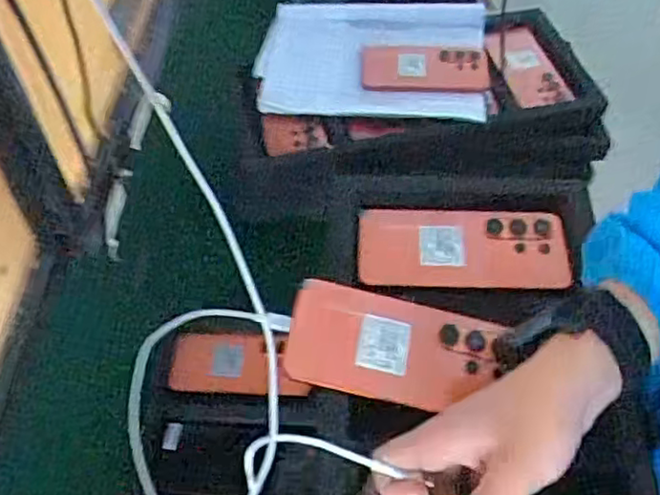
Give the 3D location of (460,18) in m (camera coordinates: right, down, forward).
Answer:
(0.173, -0.302, 0.855)

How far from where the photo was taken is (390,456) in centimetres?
37.8

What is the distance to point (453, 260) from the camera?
1.721ft

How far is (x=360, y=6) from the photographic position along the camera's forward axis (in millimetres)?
884

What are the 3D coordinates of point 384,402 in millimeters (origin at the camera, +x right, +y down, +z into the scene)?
(37, 107, 446)

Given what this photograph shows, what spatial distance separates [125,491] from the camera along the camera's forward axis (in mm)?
500

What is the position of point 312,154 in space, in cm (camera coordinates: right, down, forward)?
(-2.1, -11.2, 78.1)

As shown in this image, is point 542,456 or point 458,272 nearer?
point 542,456

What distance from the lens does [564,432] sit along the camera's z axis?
340 mm

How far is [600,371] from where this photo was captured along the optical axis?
1.114 feet

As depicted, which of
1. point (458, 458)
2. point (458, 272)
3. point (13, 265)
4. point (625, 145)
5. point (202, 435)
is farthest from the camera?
point (625, 145)

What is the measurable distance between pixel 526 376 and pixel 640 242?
0.097 metres

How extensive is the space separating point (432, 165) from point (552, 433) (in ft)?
1.661

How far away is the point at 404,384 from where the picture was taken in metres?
0.451

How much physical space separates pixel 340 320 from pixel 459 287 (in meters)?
0.110

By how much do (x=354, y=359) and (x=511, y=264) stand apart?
15.8cm

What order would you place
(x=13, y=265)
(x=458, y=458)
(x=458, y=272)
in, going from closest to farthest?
1. (x=13, y=265)
2. (x=458, y=458)
3. (x=458, y=272)

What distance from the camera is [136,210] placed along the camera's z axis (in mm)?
461

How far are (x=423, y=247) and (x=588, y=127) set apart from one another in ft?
1.307

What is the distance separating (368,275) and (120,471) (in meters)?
0.244

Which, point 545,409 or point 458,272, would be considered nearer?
point 545,409

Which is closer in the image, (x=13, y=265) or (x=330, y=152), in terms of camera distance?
(x=13, y=265)

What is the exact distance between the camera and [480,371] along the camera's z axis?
0.460 metres
